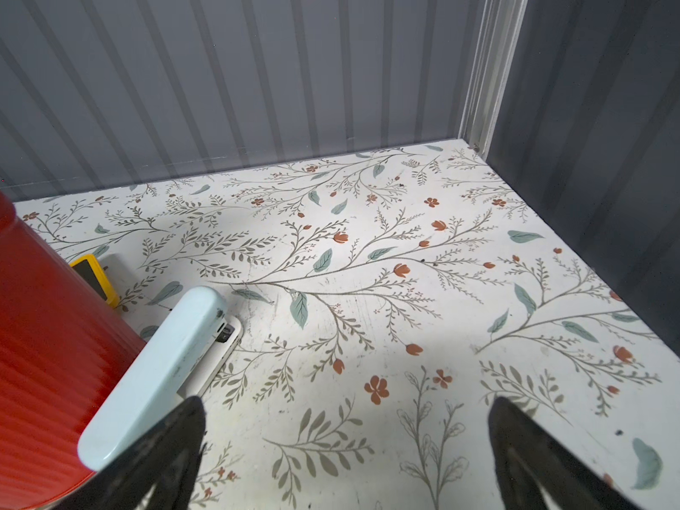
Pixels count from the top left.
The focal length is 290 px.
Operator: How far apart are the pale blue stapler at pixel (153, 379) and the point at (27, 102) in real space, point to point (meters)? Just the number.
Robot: 0.427
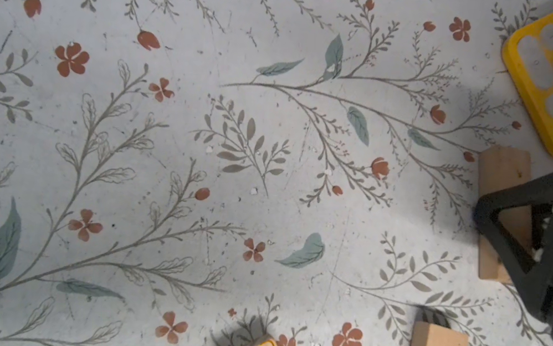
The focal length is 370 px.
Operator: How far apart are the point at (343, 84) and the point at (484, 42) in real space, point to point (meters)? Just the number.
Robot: 0.108
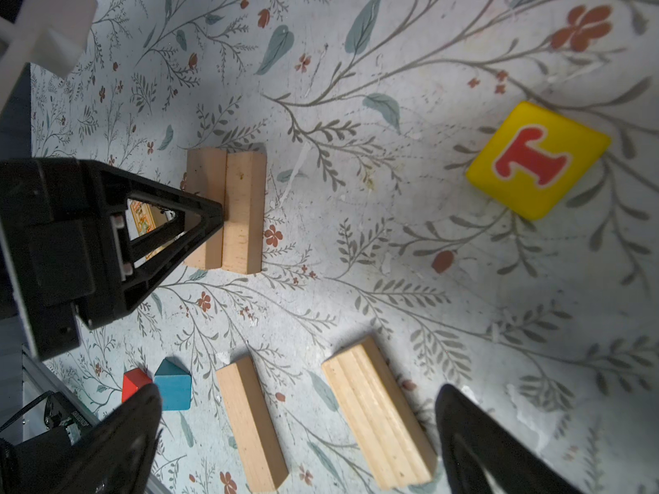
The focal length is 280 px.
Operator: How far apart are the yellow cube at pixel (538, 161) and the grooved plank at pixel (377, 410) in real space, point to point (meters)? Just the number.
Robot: 0.118
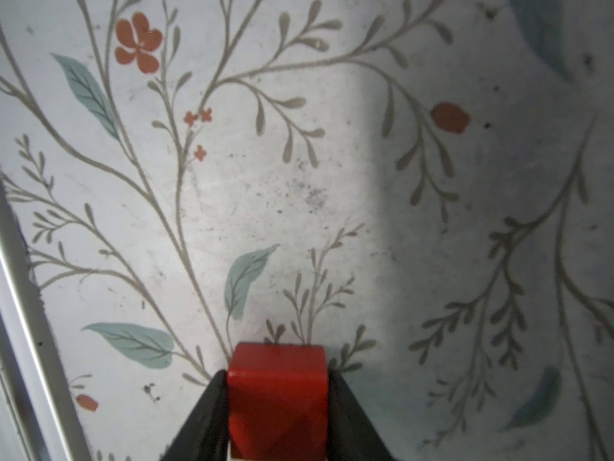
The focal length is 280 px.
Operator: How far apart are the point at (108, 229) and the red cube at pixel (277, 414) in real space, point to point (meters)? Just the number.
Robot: 0.079
